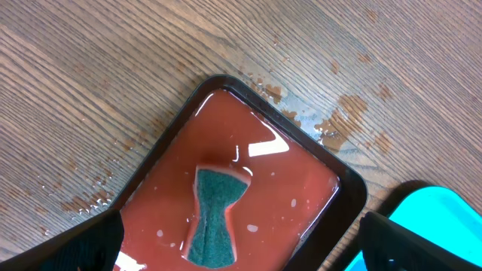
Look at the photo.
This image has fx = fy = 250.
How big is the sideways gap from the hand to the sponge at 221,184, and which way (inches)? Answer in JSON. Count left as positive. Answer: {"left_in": 0.7}
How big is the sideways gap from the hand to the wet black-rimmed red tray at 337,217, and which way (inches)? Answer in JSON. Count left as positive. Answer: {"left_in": -3.9}
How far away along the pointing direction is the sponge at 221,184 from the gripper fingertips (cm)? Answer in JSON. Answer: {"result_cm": 10.9}
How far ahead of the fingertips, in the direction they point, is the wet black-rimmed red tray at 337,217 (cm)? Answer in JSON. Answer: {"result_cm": 11.9}
